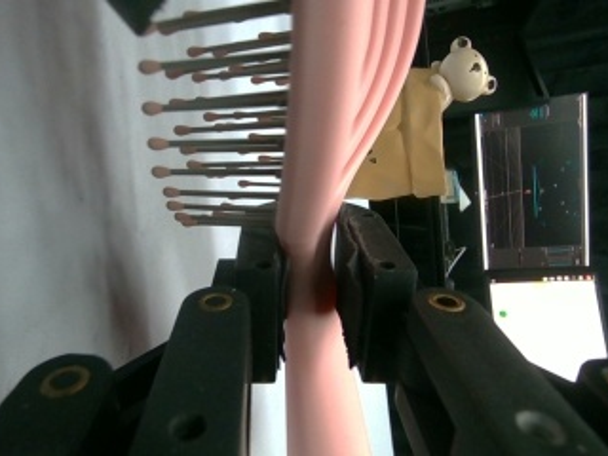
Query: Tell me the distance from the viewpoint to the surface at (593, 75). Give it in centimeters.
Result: 193.8 cm
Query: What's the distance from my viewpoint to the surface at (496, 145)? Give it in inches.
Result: 63.9 in
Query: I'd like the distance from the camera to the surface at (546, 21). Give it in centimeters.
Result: 196.1 cm
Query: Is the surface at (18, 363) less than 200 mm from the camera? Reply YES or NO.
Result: YES
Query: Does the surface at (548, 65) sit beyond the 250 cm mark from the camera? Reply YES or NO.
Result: NO
